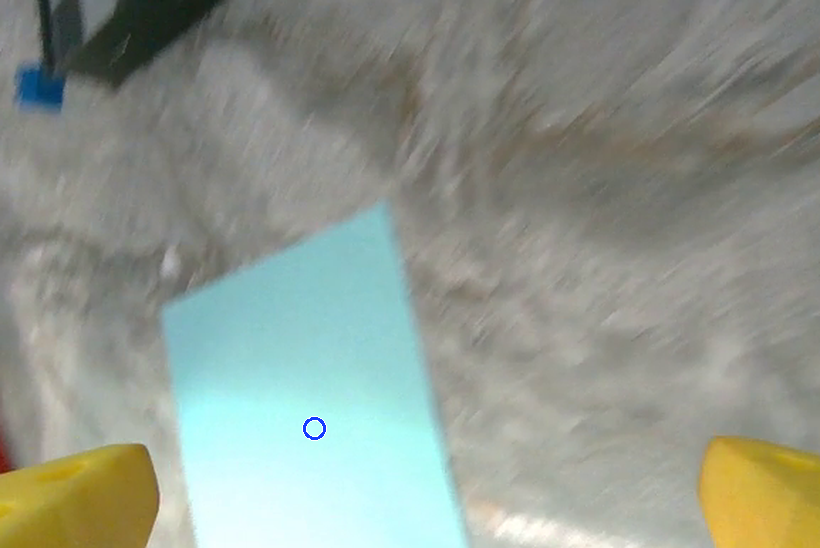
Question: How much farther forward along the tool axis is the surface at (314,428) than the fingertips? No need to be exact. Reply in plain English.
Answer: 13 centimeters from the fingertips.

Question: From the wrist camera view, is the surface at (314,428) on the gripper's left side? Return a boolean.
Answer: true

